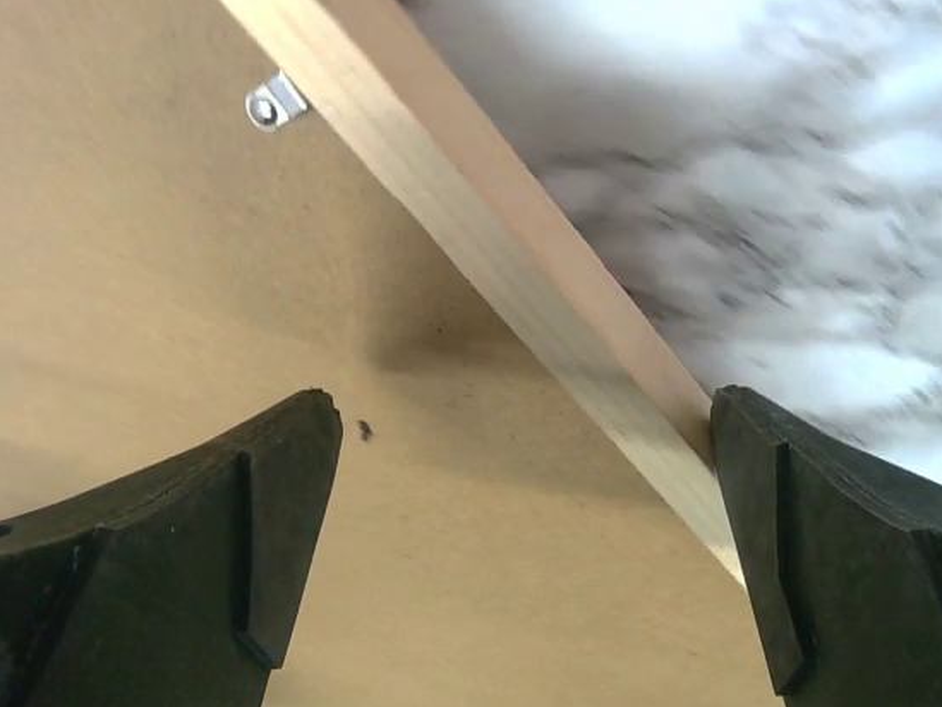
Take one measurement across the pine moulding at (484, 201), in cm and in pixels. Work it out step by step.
True span ≈ 2.1 cm
Edges: (438, 242), (523, 167)
Apparent span = sqrt((523 - 438)^2 + (242 - 167)^2) = 113 px
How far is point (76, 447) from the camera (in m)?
0.211
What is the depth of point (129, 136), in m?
0.140
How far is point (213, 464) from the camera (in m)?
0.099
